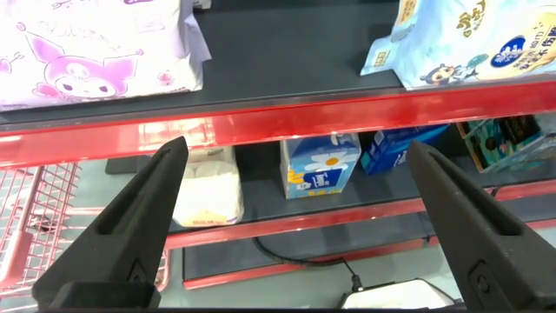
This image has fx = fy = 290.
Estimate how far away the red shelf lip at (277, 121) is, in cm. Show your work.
True size ≈ 3.6 cm
Edge pixels: (276, 106), (279, 139)
Size in the image = √((279 - 276)² + (139 - 106)²) = 33 px
Distance = focal length × true size / size in the image = 290 × 3.6 / 33 = 31.6 cm
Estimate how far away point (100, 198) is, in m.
1.151
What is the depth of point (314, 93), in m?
0.298
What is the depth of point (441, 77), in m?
0.277
